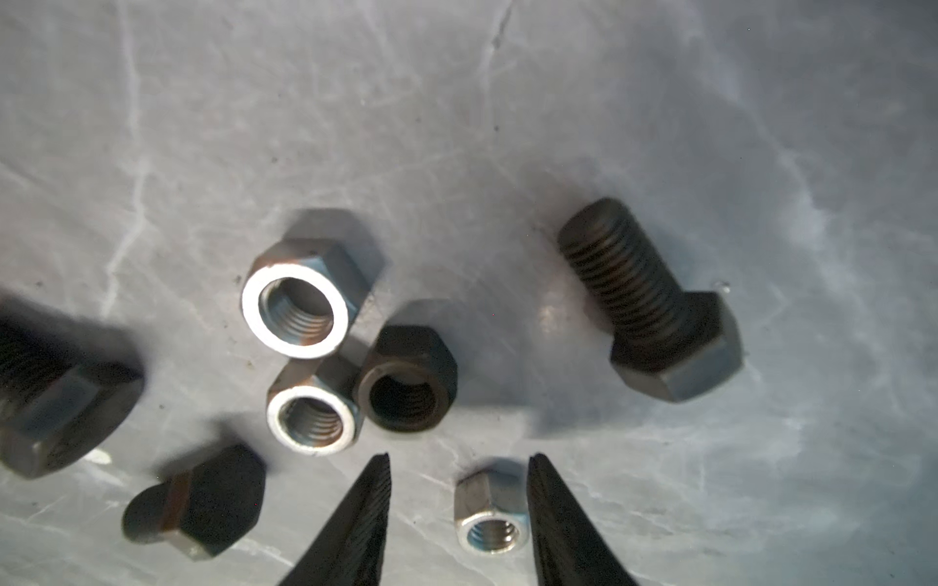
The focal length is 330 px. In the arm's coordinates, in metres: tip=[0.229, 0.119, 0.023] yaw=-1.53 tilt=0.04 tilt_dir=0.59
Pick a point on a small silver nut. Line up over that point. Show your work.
Small silver nut: pixel (490, 512)
Spot straight below the gripper: (455, 437)
Offset right in the image ≈ 0.010 m
Offset up in the image ≈ -0.016 m
Image right, in the arm's axes = (cos(yaw), sin(yaw)) = (cos(-1.53), sin(-1.53)) = (0.041, -0.999)
Image up, in the arm's axes = (-sin(yaw), cos(yaw)) = (0.999, 0.041)
Move = offset right · image right + offset up · image up = 0.010 · (0.041, -0.999) + (-0.016) · (0.999, 0.041) = (-0.016, -0.011) m
Goal = tip + move = (0.229, 0.119) + (-0.016, -0.011) = (0.213, 0.108) m
Distance to move = √((-0.016)² + (-0.011)²) = 0.019 m
Lined up before moving (within 0.02 m)? 0.019 < 0.02, so yes
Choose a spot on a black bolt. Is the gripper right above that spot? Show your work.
Black bolt: pixel (655, 304)
Spot straight below the gripper: (455, 437)
Offset right in the image ≈ 0.041 m
Offset up in the image ≈ 0.053 m
Image right, in the arm's axes = (cos(yaw), sin(yaw)) = (cos(-1.53), sin(-1.53)) = (0.041, -0.999)
Image up, in the arm's axes = (-sin(yaw), cos(yaw)) = (0.999, 0.041)
Move = offset right · image right + offset up · image up = 0.041 · (0.041, -0.999) + 0.053 · (0.999, 0.041) = (0.055, -0.039) m
Goal = tip + move = (0.229, 0.119) + (0.055, -0.039) = (0.284, 0.080) m
Distance to move = √(0.055² + (-0.039)²) = 0.067 m
Lined up (within 0.02 m)? 0.067 ≥ 0.02, so no
